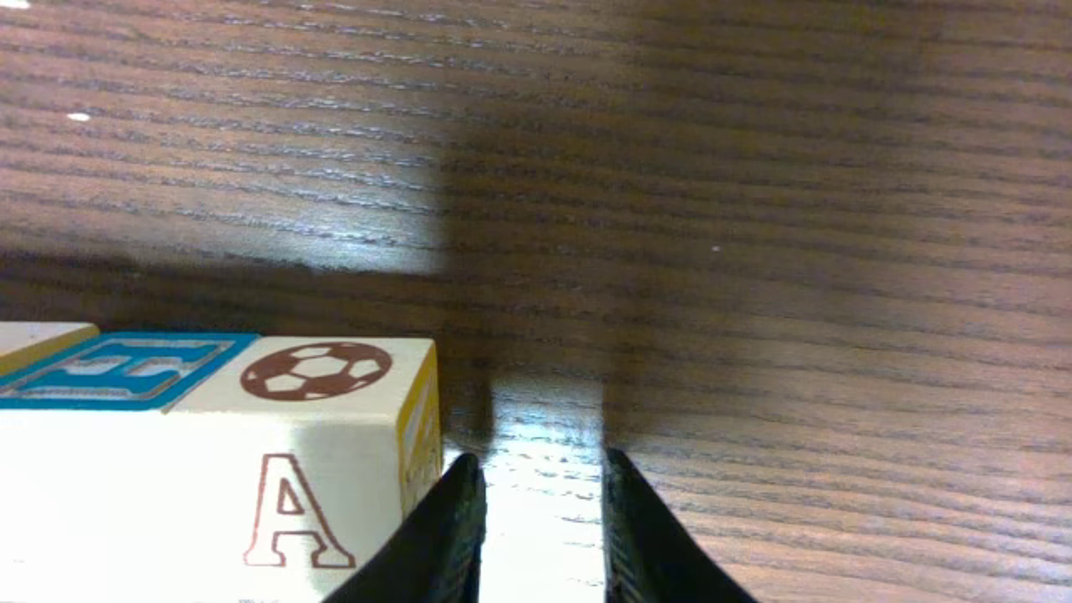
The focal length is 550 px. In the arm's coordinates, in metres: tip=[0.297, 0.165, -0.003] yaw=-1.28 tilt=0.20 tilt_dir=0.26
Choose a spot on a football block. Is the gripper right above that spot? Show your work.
Football block: pixel (221, 468)
Going straight down, the gripper lands at: (529, 471)
Error right in the image ≈ -0.039 m
Error up in the image ≈ 0.019 m
Image right, in the arm's axes = (cos(yaw), sin(yaw)) = (cos(-1.28), sin(-1.28)) = (0.287, -0.958)
Image up, in the arm's axes = (-sin(yaw), cos(yaw)) = (0.958, 0.287)
Move = error right × image right + error up × image up = -0.039 × (0.287, -0.958) + 0.019 × (0.958, 0.287) = (0.007, 0.043) m
Target = tip + move = (0.297, 0.165) + (0.007, 0.043) = (0.304, 0.208) m
Distance to move = √(0.007² + 0.043²) = 0.044 m
Lined up (within 0.02 m)? 0.044 ≥ 0.02, so no
